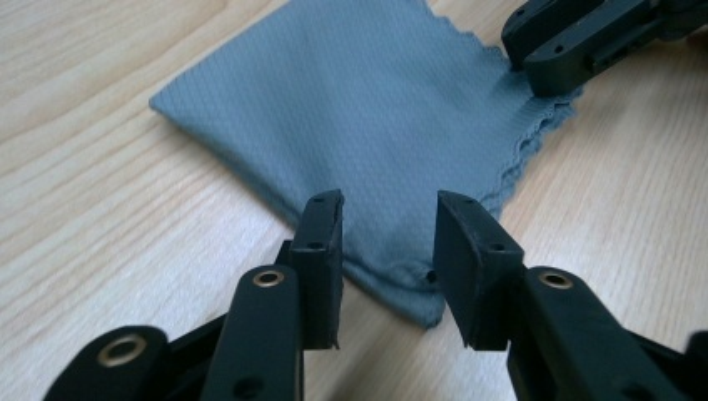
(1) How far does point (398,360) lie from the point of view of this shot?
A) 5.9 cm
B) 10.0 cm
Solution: B) 10.0 cm
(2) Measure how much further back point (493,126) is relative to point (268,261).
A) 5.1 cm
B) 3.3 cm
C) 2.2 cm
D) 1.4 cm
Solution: B) 3.3 cm
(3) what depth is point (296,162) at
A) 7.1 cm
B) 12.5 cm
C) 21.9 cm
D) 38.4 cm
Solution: B) 12.5 cm
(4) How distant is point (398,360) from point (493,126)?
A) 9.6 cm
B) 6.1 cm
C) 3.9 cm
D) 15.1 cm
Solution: A) 9.6 cm
